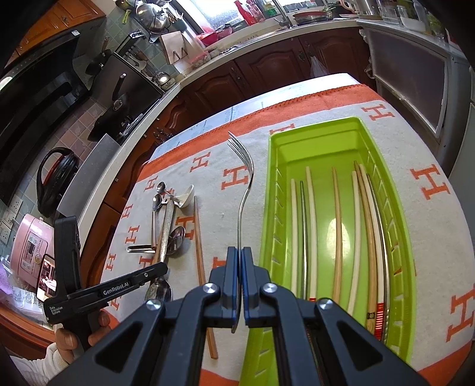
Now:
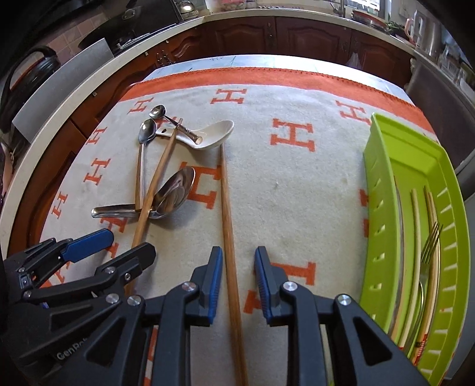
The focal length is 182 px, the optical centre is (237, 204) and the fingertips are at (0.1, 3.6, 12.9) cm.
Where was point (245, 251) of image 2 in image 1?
[208, 258]
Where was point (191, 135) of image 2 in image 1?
[177, 200]
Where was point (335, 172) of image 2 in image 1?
[259, 192]
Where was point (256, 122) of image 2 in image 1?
[214, 177]
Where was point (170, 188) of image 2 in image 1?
[173, 237]
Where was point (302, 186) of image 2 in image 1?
[237, 210]
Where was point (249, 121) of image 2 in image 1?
[210, 177]
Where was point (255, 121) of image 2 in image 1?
[213, 176]
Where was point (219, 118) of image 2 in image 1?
[192, 182]
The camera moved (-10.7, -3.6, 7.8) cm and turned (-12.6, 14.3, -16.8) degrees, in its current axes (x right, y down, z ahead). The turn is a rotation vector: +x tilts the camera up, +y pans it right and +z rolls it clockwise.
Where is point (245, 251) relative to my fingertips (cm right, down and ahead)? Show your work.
Match in image 1: (208, 258)
Lens distortion: small
Corrected for the turn = (208, 258) rotated by (12.6, -14.3, 16.8) degrees = (151, 202)
Parallax in x = 151 - 245 = -94 px
Pixels from centre = 151 - 237 = -86 px
Depth = (focal length * move right - pixels from centre * move ahead) / parallax = (182 * (-10.7) - (-86) * 7.8) / (-94) = (-1947.4 - (-670.8)) / (-94) = -1276.6 / (-94) = 13.6 cm
Right of the camera = (x - centre x) * depth / focal length = (245 - 237) * 13.6 / 182 = 0.6 cm
Down from the camera = (y - centre y) * depth / focal length = (251 - 204) * 13.6 / 182 = 3.5 cm
Offset = (right, down, depth) - fingertips = (0.6, 3.5, 13.6) - (0.1, 3.6, 12.9) = (0.5, -0.1, 0.7) cm
Would closing now pinch that exact spot? maybe
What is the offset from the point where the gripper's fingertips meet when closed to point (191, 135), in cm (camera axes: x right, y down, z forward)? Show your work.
Match in image 1: (177, 200)
Lens distortion: small
Corrected for the turn = (177, 200) rotated by (12.6, -14.3, 16.8) degrees = (128, 128)
Parallax in x = 128 - 191 = -63 px
Pixels from centre = 128 - 237 = -109 px
Depth = (focal length * move right - pixels from centre * move ahead) / parallax = (182 * (-10.7) - (-109) * 7.8) / (-63) = (-1947.4 - (-850.2)) / (-63) = -1097.2 / (-63) = 17.4 cm
Right of the camera ~ -4.8 cm
Down from the camera ~ -7.2 cm
Offset = (right, down, depth) - fingertips = (-4.8, -7.2, 17.4) - (0.1, 3.6, 12.9) = (-4.9, -10.8, 4.5) cm
Would closing now pinch that exact spot? no
